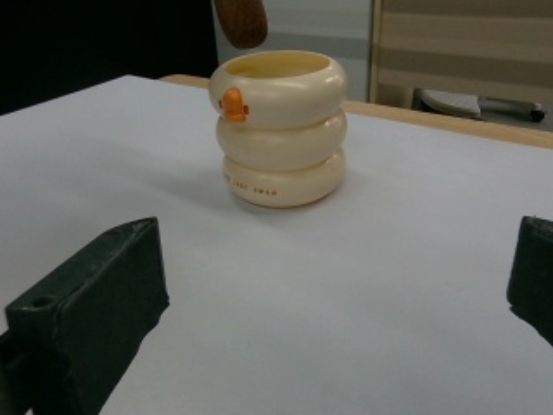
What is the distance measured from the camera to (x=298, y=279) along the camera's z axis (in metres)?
0.234

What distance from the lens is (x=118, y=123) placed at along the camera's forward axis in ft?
1.555

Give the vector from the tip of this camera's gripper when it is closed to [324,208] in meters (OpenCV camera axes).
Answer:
(0.021, -0.006, 0.182)

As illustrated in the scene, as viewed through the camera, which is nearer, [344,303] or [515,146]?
[344,303]

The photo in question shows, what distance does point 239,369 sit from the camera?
18.7cm

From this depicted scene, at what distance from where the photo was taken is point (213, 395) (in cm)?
17.7

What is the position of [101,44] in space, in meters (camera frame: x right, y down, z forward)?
(-0.535, -0.501, 1.186)

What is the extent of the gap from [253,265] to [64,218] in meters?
0.167

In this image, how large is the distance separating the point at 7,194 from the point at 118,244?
34.1 centimetres

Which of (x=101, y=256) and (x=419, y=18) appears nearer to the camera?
(x=101, y=256)

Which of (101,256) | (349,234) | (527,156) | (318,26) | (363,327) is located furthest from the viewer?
(318,26)

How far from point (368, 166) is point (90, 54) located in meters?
1.129

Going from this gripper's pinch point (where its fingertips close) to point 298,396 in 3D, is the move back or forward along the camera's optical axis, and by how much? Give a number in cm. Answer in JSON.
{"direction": "forward", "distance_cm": 6.1}

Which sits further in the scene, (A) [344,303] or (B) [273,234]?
(B) [273,234]

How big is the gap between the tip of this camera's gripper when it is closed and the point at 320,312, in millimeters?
113

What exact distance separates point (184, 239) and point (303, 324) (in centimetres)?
11.5

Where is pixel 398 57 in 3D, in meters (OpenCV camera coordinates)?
(0.466, -0.571, 1.399)

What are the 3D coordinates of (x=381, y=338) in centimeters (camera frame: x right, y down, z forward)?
(5.5, 6.9, 19.3)

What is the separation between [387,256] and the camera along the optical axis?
243mm

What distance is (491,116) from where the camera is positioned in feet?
5.976

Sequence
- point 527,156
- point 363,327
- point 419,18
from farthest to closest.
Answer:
point 419,18, point 527,156, point 363,327

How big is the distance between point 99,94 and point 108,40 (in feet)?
2.498

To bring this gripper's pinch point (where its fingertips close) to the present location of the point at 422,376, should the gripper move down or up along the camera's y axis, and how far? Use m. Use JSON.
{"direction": "down", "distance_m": 0.074}

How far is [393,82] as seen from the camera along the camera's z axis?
1.464m

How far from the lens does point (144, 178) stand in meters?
0.355

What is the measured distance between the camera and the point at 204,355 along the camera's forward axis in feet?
0.640

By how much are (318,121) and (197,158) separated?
0.160m
